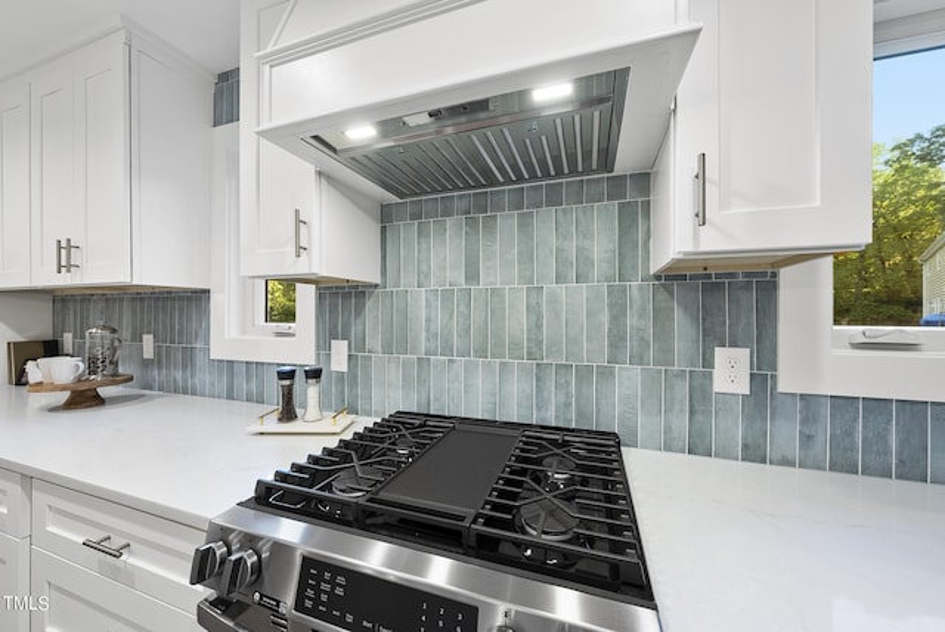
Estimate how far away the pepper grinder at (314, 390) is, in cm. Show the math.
Edges: (314, 366), (313, 422)
Physical size ≈ 19.7 cm
Size in the image = √((314 − 313)² + (422 − 366)²) = 56 px
Focal length ≈ 390 px
Distance = focal length × physical size / size in the image = 390 × 19.7 / 56 = 137.2 cm
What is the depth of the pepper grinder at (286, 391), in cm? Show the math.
Edges: (286, 365), (287, 423)
Physical size ≈ 20.2 cm
Size in the image = √((287 − 286)² + (423 − 365)²) = 58 px
Distance = focal length × physical size / size in the image = 390 × 20.2 / 58 = 135.8 cm
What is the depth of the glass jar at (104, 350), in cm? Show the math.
Edges: (102, 322), (102, 378)
Physical size ≈ 26.5 cm
Size in the image = 378 − 322 = 56 px
Distance = focal length × physical size / size in the image = 390 × 26.5 / 56 = 184.6 cm
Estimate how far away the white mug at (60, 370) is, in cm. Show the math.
Edges: (40, 372), (84, 367)
Physical size ≈ 18.3 cm
Size in the image = √((84 − 40)² + (372 − 367)²) = 44 px
Distance = focal length × physical size / size in the image = 390 × 18.3 / 44 = 162.2 cm
